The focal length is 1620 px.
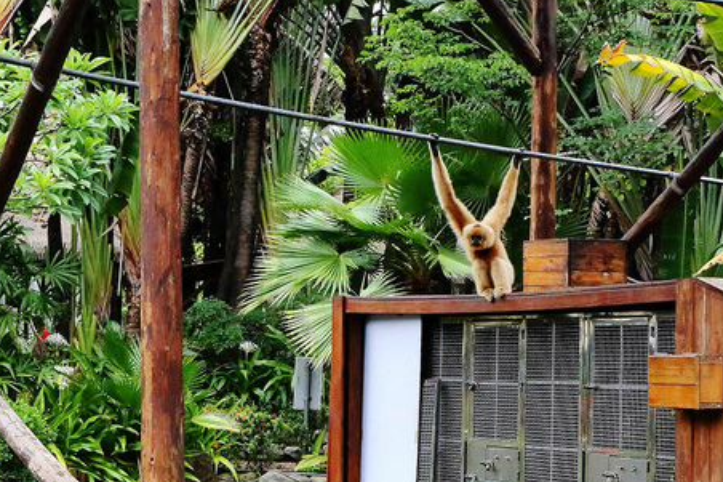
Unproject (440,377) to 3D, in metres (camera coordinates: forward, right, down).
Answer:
(11.53, 0.57, 0.97)

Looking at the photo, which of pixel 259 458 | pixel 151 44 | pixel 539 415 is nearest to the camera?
pixel 151 44

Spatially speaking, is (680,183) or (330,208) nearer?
(680,183)

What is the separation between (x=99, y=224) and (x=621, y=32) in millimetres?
7181

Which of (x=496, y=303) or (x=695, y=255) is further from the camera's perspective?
(x=695, y=255)

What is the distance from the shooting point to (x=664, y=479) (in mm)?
9174

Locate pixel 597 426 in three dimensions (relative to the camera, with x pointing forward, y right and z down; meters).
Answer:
(9.86, 1.44, 1.13)

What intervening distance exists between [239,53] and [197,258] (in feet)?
11.9

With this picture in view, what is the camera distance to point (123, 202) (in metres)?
21.1

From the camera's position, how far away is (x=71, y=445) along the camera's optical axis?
17.9m

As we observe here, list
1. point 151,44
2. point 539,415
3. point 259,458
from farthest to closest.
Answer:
point 259,458
point 539,415
point 151,44

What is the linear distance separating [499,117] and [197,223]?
25.4 ft

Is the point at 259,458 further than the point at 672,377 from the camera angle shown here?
Yes

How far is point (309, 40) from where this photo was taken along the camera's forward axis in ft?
82.2

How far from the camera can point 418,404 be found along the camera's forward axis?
11.6 m

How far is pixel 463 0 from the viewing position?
71.7ft

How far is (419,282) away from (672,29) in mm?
4289

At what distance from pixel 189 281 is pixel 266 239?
3.22m

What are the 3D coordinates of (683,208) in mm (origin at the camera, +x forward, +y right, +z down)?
(20105, 3998, -395)

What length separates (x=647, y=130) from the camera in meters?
19.5

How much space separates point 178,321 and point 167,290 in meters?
0.16

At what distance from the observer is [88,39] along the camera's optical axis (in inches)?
930

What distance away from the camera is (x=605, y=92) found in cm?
2100
